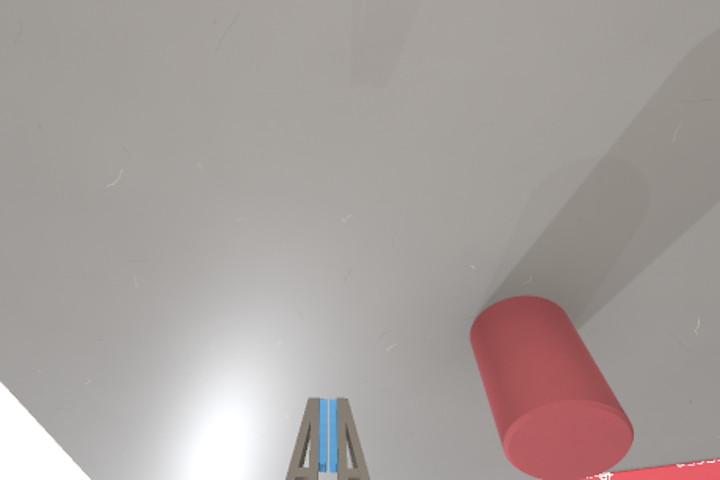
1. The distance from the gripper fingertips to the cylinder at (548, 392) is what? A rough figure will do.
8 cm
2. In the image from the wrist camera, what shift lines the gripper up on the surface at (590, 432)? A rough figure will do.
right by 9 cm; down by 2 cm
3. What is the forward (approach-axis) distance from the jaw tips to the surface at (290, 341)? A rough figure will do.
7 cm
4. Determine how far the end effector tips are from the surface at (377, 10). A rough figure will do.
12 cm
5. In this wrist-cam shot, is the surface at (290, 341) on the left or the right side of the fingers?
left
